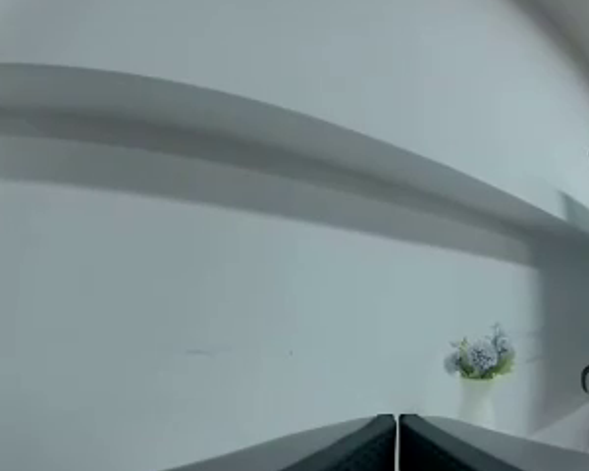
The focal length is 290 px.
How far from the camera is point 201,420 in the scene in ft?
1.72

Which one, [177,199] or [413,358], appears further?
[413,358]

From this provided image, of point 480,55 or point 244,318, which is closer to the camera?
point 244,318

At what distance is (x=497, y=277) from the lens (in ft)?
2.61

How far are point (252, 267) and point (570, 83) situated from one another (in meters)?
1.93

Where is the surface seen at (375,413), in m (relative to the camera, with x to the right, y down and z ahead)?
(0.171, 0.421, 0.606)

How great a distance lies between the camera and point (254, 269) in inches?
24.21

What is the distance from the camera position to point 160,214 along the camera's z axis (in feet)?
1.93

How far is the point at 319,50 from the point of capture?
1.915ft

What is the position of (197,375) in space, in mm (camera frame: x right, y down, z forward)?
(-195, 257, 543)

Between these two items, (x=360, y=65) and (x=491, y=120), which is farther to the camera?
(x=491, y=120)

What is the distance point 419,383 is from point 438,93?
2.523ft

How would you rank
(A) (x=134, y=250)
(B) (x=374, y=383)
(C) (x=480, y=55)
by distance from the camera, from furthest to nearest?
(C) (x=480, y=55), (B) (x=374, y=383), (A) (x=134, y=250)

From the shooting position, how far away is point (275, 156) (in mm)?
675

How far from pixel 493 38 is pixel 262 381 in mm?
1383

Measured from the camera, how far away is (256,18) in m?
0.56

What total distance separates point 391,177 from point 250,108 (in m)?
0.38

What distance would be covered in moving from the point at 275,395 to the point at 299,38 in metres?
0.73

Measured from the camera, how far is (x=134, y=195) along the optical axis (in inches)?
22.97

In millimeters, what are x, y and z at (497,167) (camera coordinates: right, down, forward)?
(552, -208, 691)

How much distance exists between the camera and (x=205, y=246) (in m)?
0.60

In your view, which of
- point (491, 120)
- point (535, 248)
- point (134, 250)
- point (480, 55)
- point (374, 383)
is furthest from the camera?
point (535, 248)

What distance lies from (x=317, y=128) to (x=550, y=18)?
2161 mm
